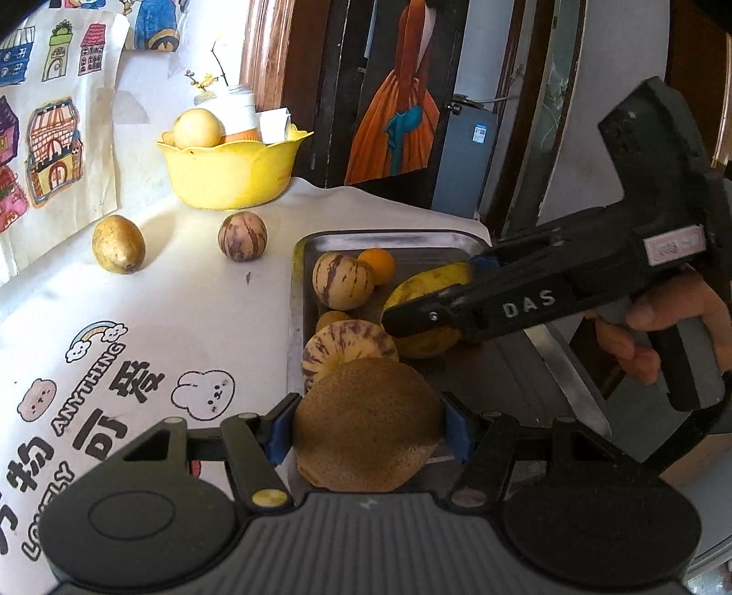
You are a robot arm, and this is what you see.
Input: What's the camera's distance to the brown speckled fruit at x=366, y=421?
A) 29 millimetres
B) 110 millimetres
C) 56 millimetres
Output: B
Input: What is the depth value of the spot at x=544, y=154?
A) 1004 millimetres
B) 1843 millimetres
Output: B
Input: What is the distance between the camera and the spot at x=562, y=401?
A) 1515 millimetres
B) 394 millimetres
C) 772 millimetres
D) 201 millimetres
Output: D
Input: The spot at x=141, y=118 is further than the spot at x=126, y=252 by how much?
A) 123 millimetres
B) 221 millimetres
C) 68 millimetres
Output: C
Input: how far away is the brown speckled fruit at x=366, y=421 from the spot at x=218, y=53
A) 564 millimetres
B) 1126 millimetres
Output: A
